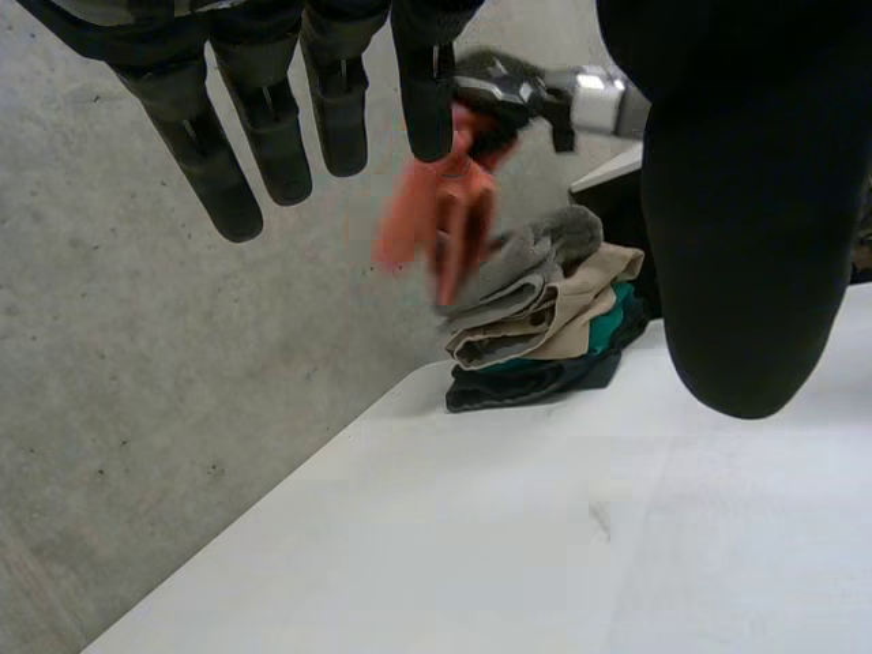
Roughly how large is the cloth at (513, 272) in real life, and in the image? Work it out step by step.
True size ~ 24.2 cm
Edge pixels: (444, 329), (590, 212)
Size in pixels = sqrt((590 - 444)**2 + (329 - 212)**2) = 187 px
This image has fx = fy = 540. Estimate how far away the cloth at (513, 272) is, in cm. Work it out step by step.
Distance from the camera = focal length * true size / size in pixels = 540 * 24.2 / 187 = 69.9 cm
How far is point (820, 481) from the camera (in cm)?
36.8
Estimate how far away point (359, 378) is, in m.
0.933
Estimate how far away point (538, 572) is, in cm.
39.6
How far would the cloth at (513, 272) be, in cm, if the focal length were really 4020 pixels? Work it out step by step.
Distance from the camera = focal length * true size / size in pixels = 4020 * 24.2 / 187 = 520.2 cm
